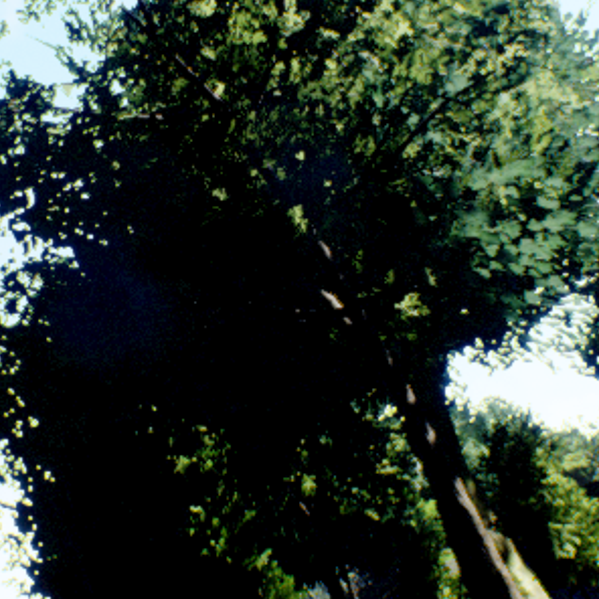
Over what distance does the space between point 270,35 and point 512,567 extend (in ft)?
74.7

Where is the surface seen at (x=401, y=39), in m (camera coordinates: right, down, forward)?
(2.17, -5.82, 14.12)

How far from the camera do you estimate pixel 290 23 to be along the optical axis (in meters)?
13.5

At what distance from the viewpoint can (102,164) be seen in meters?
15.6

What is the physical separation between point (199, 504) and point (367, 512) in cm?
1388

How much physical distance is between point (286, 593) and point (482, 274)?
130 ft

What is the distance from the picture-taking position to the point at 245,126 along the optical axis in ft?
45.1

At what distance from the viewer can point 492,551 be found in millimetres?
13007

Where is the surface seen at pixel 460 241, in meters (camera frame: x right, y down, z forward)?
(4.44, -1.80, 19.01)

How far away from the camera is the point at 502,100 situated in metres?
22.3

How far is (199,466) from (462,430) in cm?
3363

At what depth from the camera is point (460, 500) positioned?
1330 cm

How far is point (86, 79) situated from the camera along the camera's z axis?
41.0ft

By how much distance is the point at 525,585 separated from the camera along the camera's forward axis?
87.6 feet

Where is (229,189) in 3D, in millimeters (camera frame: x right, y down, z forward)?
(-1795, -2806, 15621)

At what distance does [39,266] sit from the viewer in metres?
14.8
